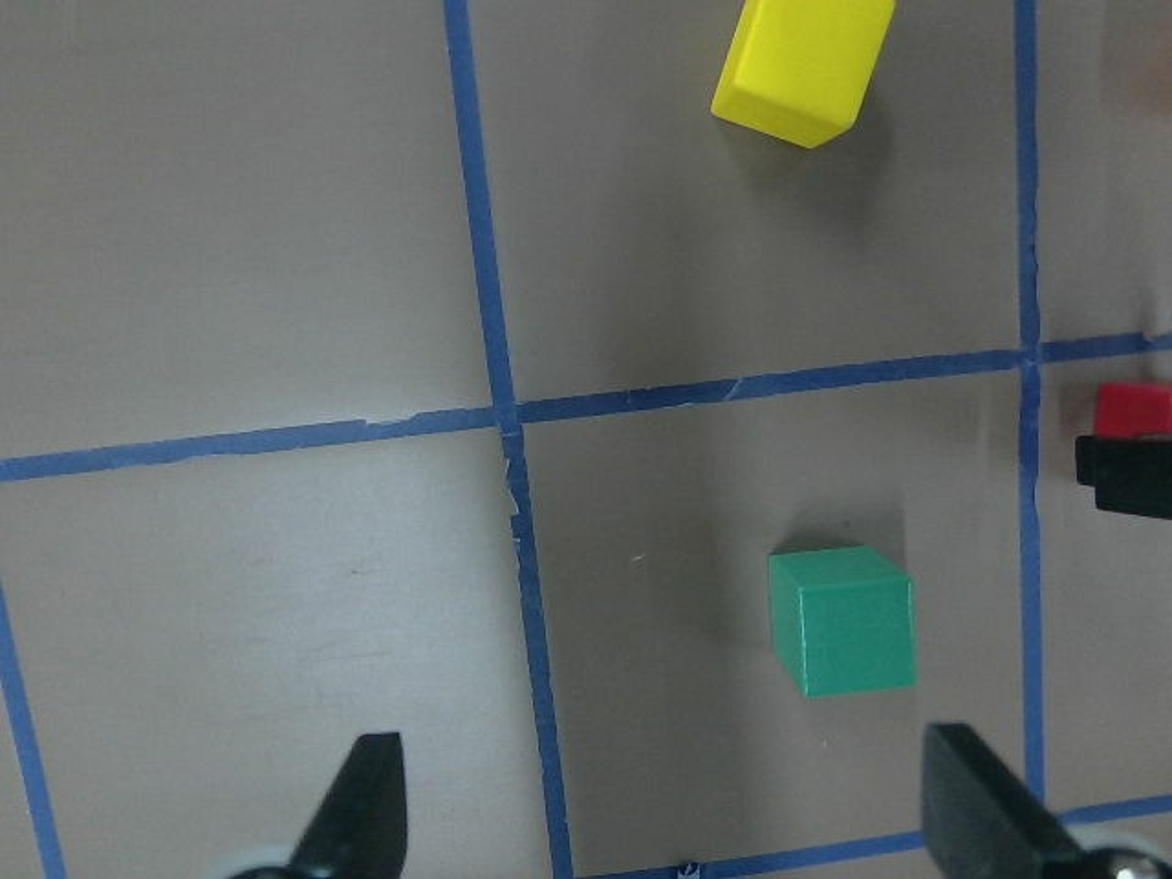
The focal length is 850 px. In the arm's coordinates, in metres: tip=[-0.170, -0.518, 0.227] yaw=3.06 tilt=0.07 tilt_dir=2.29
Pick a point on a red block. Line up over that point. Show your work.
Red block: at (1132, 411)
Going straight down, the gripper lands at: (591, 487)
Error right in the picture ≈ 0.249 m
Error up in the picture ≈ 0.032 m
Picture right, in the arm's axes = (cos(yaw), sin(yaw)) = (cos(3.06), sin(3.06)) = (-0.997, 0.082)
Picture up, in the arm's axes = (-sin(yaw), cos(yaw)) = (-0.082, -0.997)
Move = error right × picture right + error up × picture up = 0.249 × (-0.997, 0.082) + 0.032 × (-0.082, -0.997) = (-0.251, -0.011) m
Goal = tip + move = (-0.170, -0.518) + (-0.251, -0.011) = (-0.421, -0.529) m
Length of the move = √((-0.251)² + (-0.011)²) = 0.251 m
Lined up to begin with (within 0.02 m)? 0.251 ≥ 0.02, so no
